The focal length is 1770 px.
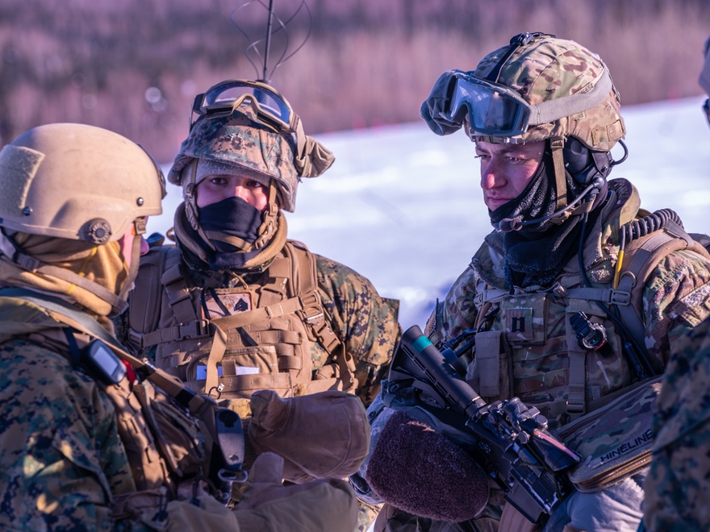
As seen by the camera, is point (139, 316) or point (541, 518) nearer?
point (541, 518)

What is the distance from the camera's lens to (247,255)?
8115 millimetres

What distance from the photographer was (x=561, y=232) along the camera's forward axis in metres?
6.77

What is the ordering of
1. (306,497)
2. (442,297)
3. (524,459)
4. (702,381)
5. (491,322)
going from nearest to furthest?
(702,381) < (306,497) < (524,459) < (491,322) < (442,297)

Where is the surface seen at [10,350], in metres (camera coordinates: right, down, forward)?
(-0.86, 0.21, 4.44)

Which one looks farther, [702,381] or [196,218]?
[196,218]

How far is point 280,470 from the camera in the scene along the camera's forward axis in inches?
205

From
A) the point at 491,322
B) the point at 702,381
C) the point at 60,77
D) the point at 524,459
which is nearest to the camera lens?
the point at 702,381

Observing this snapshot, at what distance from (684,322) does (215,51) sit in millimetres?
18984

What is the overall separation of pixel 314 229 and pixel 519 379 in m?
13.4

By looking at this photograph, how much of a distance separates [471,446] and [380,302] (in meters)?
2.03

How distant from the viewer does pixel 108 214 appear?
5.09 meters

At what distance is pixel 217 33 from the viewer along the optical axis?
2438cm

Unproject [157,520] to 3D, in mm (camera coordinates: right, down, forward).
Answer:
(-486, 627, 4369)

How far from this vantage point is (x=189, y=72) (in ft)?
79.8

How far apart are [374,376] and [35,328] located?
3.89 meters

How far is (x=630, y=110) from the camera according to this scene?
2731 cm

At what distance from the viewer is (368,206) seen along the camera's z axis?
22064 millimetres

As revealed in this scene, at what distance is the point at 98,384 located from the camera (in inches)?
182

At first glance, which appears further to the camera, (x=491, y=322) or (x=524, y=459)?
(x=491, y=322)

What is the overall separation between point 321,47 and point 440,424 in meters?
18.8

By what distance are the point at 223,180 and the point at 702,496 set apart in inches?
191

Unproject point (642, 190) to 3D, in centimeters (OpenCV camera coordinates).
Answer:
(336, -88, 2073)
